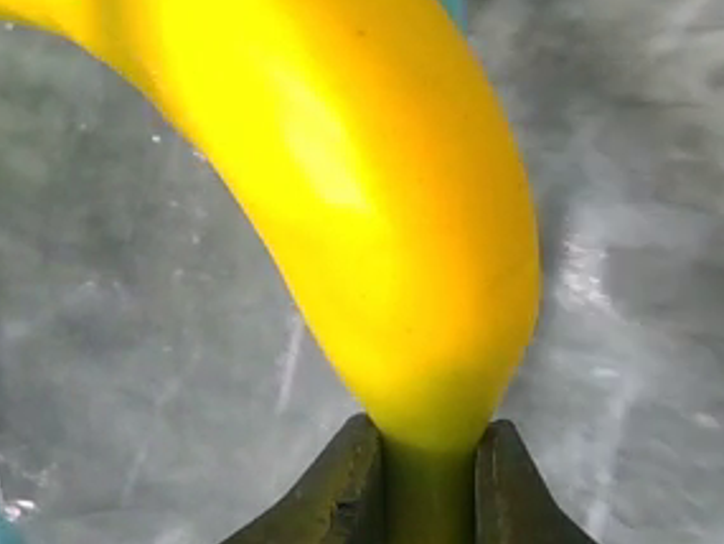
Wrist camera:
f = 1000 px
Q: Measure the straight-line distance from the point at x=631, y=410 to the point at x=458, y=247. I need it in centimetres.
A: Somewhere around 9.7 cm.
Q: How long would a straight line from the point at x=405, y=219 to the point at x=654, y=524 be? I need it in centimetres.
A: Roughly 11.8 cm.
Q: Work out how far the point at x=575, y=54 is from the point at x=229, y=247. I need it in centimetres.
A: It comes to 9.4 cm.
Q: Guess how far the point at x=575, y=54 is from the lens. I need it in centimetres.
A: It's 19.1 cm away.
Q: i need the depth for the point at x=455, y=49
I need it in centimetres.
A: The camera is 12.5 cm from the point at x=455, y=49.
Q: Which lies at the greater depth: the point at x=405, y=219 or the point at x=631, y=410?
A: That's the point at x=631, y=410.
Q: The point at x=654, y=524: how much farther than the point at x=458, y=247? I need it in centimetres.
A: About 8.4 cm further away.
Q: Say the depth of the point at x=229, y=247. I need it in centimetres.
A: The camera is 23.9 cm from the point at x=229, y=247.
